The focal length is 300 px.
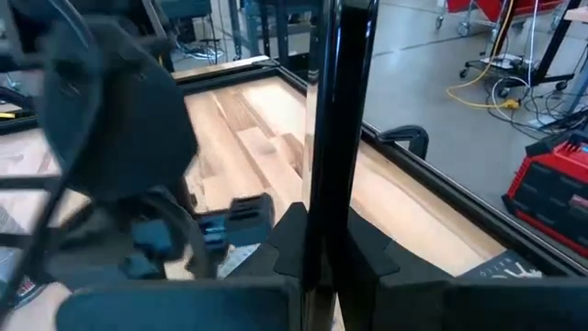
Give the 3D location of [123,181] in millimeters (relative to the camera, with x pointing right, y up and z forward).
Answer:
(-83, -8, 147)

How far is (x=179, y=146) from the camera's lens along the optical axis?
155 millimetres

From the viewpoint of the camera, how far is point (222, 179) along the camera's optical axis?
443 millimetres

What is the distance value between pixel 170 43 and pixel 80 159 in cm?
10.6

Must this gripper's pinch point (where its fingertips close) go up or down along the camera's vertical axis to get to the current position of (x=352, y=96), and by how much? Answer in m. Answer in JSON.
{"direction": "up", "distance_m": 0.034}

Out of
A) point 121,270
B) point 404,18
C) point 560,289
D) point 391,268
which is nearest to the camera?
point 560,289

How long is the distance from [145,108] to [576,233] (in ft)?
5.45

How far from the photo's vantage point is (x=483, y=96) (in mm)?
2320

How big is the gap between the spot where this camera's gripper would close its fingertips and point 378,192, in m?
0.32

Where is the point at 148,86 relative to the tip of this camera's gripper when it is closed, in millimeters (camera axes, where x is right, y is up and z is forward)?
(-80, 57, 35)

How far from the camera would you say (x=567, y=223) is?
4.026 feet

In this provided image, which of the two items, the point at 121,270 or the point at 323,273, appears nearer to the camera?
the point at 323,273

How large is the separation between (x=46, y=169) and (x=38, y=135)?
5.71 inches

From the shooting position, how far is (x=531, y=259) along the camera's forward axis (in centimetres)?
30.8

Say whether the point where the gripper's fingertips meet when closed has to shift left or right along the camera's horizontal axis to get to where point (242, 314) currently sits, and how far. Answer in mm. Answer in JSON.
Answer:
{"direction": "left", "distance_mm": 16}

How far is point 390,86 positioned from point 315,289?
8.853 feet

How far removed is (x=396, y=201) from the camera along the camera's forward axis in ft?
1.28

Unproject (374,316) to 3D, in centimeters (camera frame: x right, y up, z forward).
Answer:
(1.7, -3.1, 6.1)

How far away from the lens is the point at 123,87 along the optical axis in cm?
14.0

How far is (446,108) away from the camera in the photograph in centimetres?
219.5

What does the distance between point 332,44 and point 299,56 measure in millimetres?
2642

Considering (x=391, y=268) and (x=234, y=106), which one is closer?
(x=391, y=268)

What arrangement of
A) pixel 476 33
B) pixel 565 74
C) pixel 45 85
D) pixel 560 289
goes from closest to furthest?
pixel 560 289 < pixel 45 85 < pixel 565 74 < pixel 476 33

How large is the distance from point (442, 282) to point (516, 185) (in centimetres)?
162.7

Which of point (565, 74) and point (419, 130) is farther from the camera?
point (565, 74)

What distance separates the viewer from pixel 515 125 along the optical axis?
1.98 metres

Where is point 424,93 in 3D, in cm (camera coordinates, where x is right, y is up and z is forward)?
(108.3, 58.7, 242.2)
